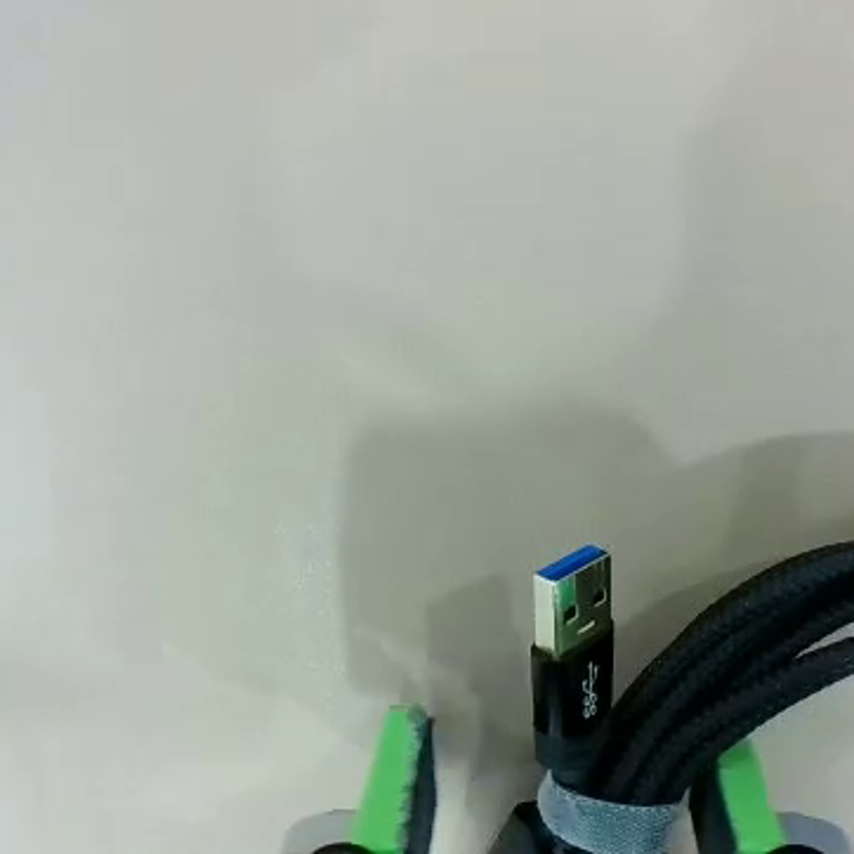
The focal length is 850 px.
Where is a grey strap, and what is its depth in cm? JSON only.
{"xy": [600, 824], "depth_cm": 13.0}
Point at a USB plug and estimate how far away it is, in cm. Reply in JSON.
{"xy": [576, 623], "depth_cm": 12.1}
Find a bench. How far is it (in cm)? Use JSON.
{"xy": [140, 293], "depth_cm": 12.9}
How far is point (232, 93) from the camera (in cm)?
11.6
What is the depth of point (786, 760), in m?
0.158
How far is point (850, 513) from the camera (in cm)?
13.8
